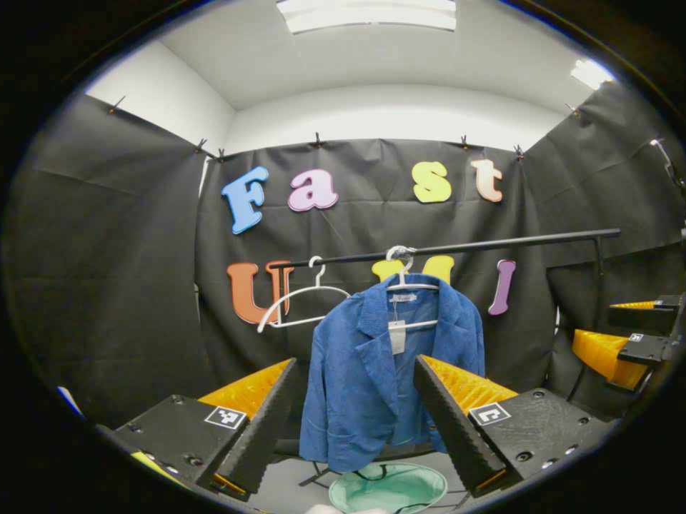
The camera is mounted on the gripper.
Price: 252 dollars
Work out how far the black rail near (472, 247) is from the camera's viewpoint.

Around 35.3cm

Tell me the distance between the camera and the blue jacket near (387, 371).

Around 36.7cm

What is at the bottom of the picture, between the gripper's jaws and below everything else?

It is a pale green, round container that looks like a basket or tub.

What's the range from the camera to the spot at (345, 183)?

Around 94.7cm

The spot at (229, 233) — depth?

Around 92.6cm

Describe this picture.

A robot gripper's jaws are in front of a blue jacket on a hanger, with a black rail, an empty white hanger and colourful letters on a dark curtain behind.

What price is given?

252 dollars

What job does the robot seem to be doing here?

Handling clothes on a hanging rail

